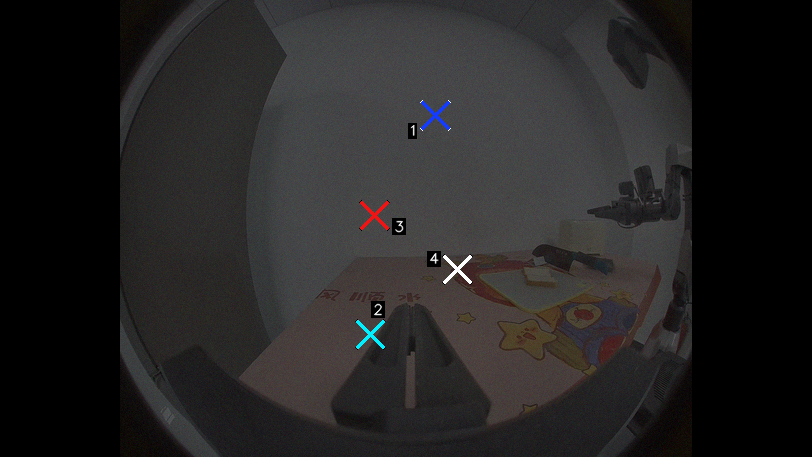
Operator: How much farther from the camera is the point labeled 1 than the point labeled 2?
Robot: 0.427 m
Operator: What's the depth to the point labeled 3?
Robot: 0.606 m
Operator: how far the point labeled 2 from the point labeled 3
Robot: 0.475 m
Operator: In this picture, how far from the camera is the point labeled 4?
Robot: 0.454 m
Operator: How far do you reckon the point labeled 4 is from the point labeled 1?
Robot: 0.648 m
